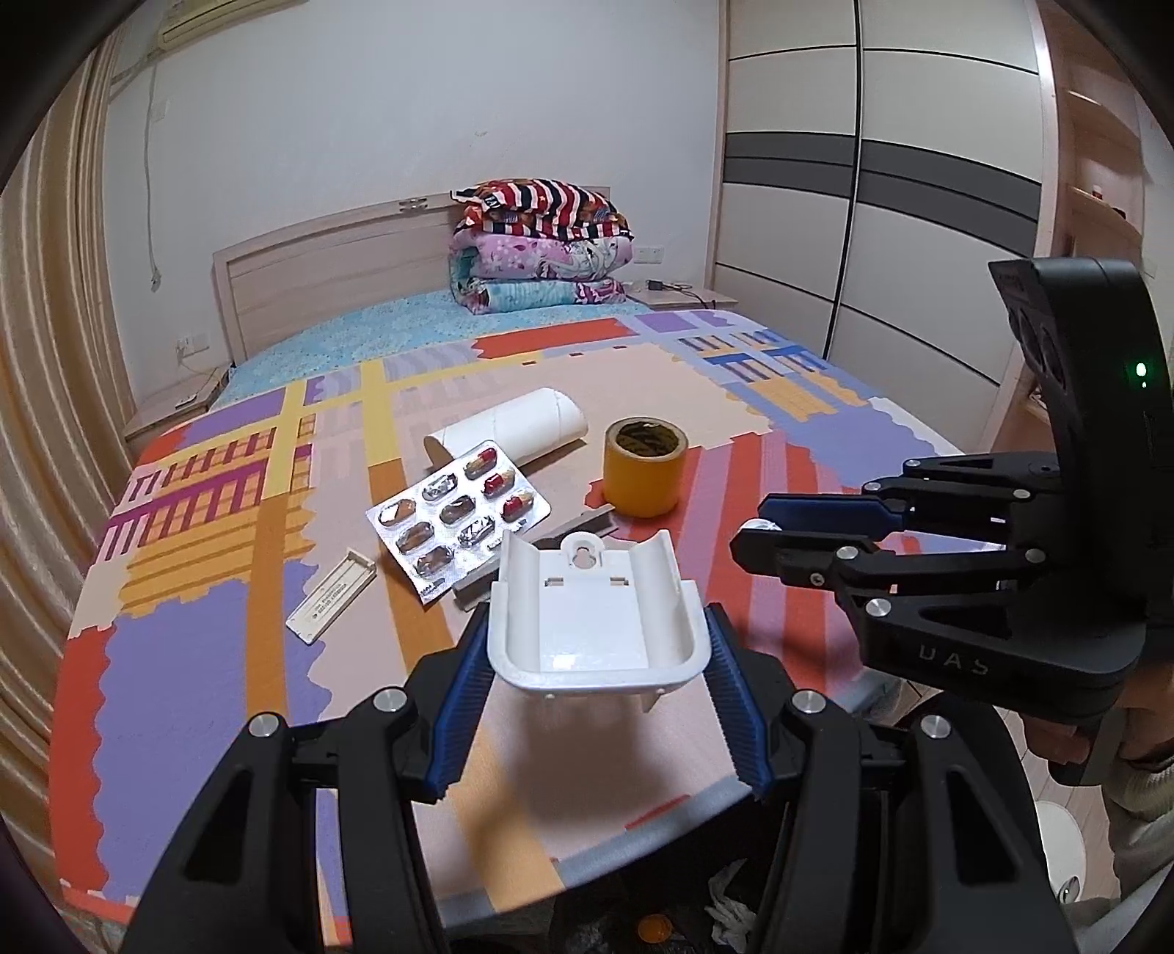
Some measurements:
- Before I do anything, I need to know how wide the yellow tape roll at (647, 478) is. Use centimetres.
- roughly 4.5 cm
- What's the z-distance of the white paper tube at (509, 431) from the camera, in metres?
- roughly 0.277 m
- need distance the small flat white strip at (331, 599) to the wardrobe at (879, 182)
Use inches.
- roughly 81.7 in
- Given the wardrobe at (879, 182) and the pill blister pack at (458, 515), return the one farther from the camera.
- the wardrobe
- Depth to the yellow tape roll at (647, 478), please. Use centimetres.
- roughly 24.5 cm
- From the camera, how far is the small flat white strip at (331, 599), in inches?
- roughly 8.0 in
